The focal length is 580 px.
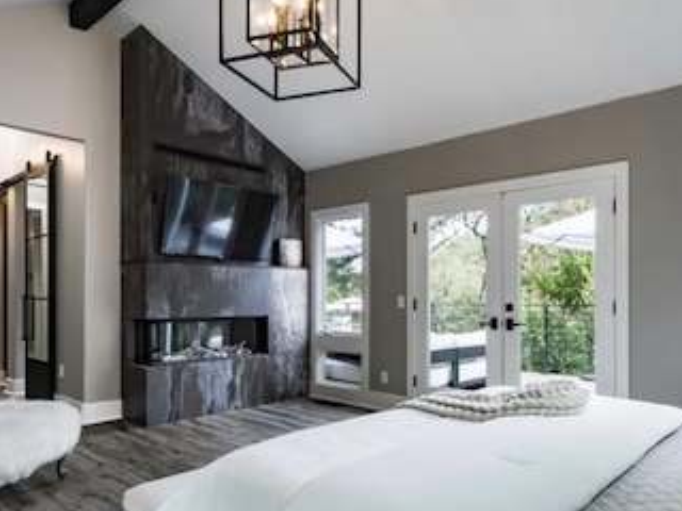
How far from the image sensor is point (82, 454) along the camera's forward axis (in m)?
3.97

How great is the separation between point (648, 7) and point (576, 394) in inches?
99.6

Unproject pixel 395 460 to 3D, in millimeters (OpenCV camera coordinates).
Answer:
(140, 523, 1415)

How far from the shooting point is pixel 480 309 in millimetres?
4837

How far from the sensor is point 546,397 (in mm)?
2043

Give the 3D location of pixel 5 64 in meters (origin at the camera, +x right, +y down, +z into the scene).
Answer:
(-2.53, -1.42, 4.67)

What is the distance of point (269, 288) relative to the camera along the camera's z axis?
19.1 feet

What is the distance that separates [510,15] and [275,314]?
346cm

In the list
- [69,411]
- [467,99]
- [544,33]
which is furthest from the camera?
[467,99]

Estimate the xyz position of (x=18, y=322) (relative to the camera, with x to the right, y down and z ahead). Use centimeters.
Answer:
(-346, 75, 639)

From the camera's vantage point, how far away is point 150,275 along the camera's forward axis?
5.02 m

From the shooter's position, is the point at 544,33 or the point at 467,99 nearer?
the point at 544,33

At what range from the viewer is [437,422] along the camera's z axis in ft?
6.38

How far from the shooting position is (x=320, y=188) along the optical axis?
20.3 feet

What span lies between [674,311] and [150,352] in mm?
4237

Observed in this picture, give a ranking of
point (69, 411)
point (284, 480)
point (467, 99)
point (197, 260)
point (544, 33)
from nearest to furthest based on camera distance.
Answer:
point (284, 480)
point (69, 411)
point (544, 33)
point (467, 99)
point (197, 260)

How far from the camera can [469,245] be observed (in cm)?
495

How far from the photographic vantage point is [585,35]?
3722 mm

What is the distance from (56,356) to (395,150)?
3716 millimetres

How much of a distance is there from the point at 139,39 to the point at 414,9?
2557 mm

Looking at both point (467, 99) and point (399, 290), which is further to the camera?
point (399, 290)

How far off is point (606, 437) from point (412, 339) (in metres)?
3.61

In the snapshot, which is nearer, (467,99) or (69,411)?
(69,411)
